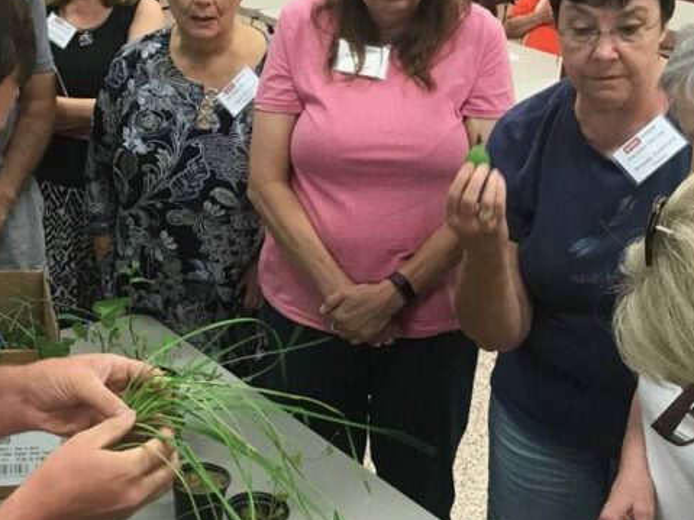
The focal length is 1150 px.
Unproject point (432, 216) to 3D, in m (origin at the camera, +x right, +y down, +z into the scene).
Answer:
(0.17, -0.09, 2.40)

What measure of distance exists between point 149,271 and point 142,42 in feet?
1.78

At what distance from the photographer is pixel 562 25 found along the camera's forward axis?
2.01 m

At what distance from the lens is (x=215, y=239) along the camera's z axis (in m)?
2.61

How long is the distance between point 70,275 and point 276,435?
1610mm

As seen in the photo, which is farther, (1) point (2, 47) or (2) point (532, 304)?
(2) point (532, 304)

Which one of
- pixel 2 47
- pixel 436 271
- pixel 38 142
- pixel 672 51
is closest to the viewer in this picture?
pixel 2 47

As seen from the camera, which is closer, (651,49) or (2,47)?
(2,47)

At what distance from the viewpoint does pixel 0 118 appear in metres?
1.04

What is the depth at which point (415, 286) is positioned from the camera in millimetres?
2340

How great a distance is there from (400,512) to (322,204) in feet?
2.45

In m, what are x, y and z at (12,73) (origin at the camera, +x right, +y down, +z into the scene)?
(-0.31, -0.17, 1.04)

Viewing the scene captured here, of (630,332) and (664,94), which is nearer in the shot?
(630,332)

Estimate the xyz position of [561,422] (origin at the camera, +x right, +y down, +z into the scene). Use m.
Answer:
(0.38, 0.29, 2.05)

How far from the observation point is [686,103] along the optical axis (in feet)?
5.86

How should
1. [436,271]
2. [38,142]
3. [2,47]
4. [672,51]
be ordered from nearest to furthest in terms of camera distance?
[2,47]
[672,51]
[436,271]
[38,142]

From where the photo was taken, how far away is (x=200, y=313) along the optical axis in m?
2.65

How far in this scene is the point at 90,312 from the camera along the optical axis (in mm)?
2704

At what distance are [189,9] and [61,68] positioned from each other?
0.66m

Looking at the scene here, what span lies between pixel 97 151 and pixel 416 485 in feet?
3.58

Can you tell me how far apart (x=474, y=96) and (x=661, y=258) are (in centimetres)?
139

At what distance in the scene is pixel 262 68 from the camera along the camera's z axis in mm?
2583

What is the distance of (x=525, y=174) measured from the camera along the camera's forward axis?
2.07m
